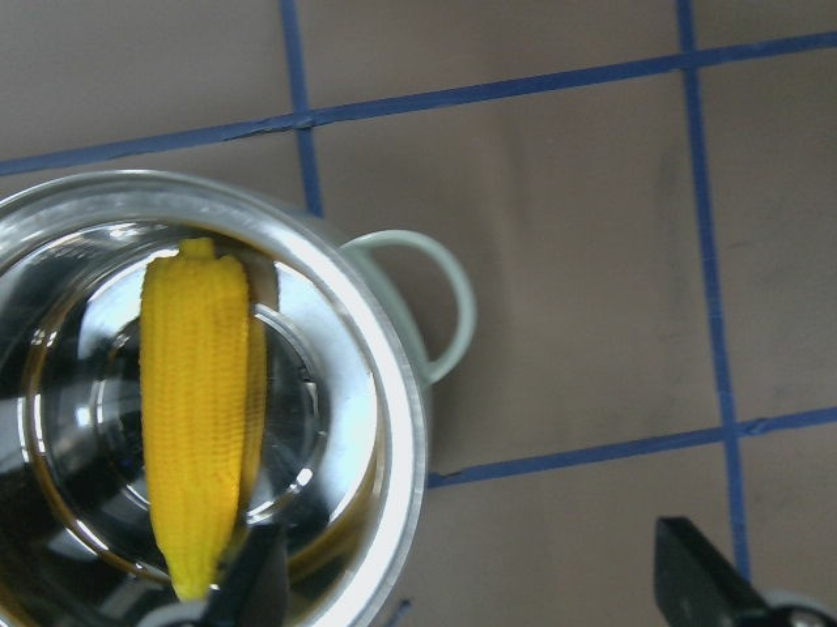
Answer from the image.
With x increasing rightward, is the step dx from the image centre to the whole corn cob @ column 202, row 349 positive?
No
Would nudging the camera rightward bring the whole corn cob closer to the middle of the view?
No
